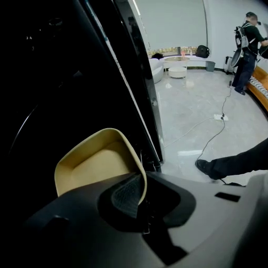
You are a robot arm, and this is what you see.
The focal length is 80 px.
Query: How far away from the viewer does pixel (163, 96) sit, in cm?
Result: Approx. 135.5 centimeters.
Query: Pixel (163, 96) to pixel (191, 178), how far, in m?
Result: Approx. 1.382 meters.
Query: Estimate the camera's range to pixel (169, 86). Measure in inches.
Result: Approx. 57.6 inches.
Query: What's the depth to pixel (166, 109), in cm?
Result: Approx. 116.8 centimeters.
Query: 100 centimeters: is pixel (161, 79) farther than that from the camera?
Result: Yes.
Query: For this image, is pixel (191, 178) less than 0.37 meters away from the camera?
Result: No.
